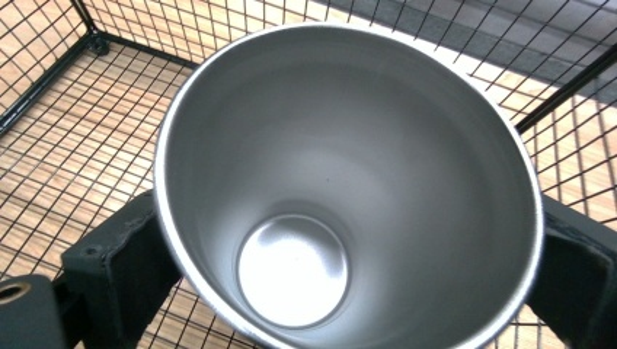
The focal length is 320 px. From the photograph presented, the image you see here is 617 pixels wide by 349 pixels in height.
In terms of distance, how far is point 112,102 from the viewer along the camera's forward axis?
232 millimetres

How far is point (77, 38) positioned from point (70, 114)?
0.08 metres

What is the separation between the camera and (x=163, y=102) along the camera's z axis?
237mm

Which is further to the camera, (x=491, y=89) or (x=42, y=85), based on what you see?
(x=491, y=89)

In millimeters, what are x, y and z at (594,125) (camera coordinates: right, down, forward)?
(253, -43, 277)

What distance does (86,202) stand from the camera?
7.77 inches

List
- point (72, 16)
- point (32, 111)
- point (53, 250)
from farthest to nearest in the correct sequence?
point (72, 16) > point (32, 111) > point (53, 250)

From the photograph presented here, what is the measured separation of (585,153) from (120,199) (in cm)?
35.7

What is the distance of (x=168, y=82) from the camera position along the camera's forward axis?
0.803 feet

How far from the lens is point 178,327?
173 mm

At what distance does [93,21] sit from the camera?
26.9cm

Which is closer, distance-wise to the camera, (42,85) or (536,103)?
(42,85)

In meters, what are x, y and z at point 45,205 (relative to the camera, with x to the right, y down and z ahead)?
(-0.162, 0.020, 0.194)

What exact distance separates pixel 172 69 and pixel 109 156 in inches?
3.35

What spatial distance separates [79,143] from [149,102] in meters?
0.05

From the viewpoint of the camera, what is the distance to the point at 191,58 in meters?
0.26

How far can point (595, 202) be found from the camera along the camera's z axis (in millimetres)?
241
